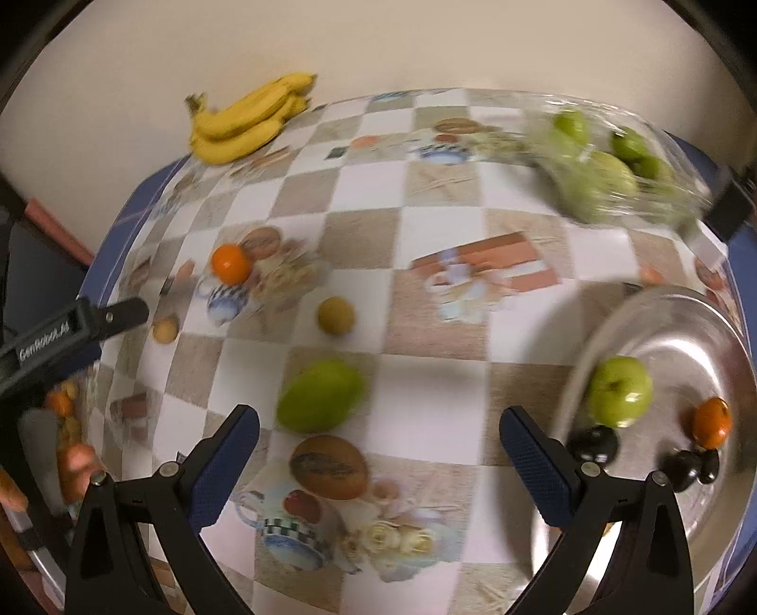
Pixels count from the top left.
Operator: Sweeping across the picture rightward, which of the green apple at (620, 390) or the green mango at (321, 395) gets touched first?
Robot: the green mango
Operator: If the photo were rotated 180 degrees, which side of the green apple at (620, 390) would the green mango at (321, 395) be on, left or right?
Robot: right
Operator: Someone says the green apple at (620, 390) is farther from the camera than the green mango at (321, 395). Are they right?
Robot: no
